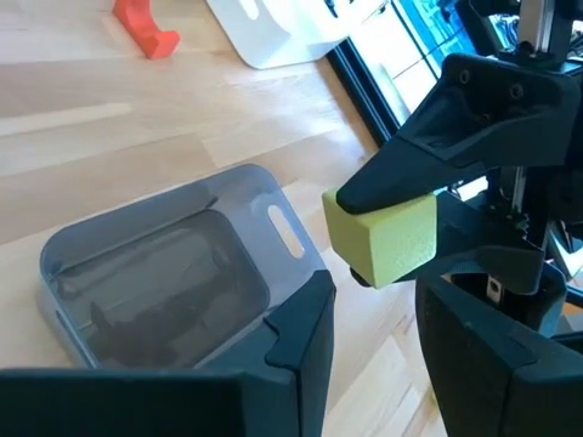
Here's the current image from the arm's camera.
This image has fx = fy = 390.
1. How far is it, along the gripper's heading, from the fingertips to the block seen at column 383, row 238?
About 4.0 centimetres.
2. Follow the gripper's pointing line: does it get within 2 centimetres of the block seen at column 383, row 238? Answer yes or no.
Yes.
